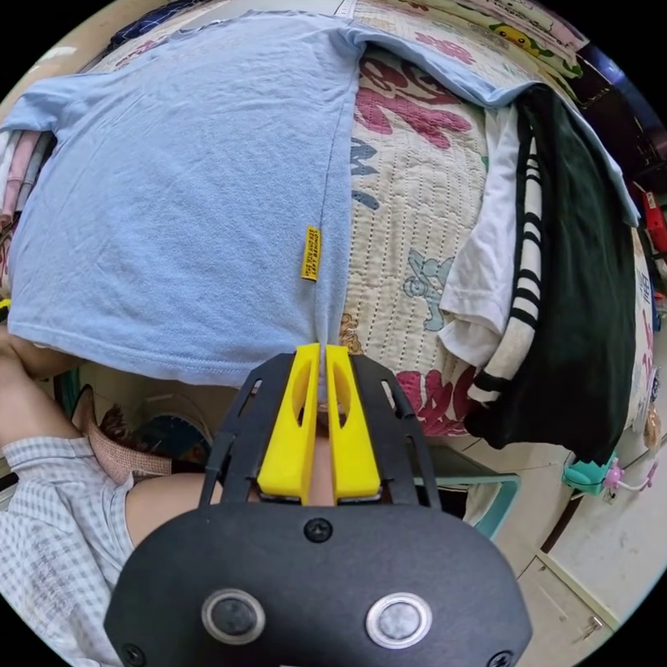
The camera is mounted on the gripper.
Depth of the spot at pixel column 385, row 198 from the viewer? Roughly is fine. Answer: 0.19m
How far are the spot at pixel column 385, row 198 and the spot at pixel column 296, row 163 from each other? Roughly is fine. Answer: 0.09m
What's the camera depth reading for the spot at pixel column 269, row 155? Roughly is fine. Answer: 0.17m
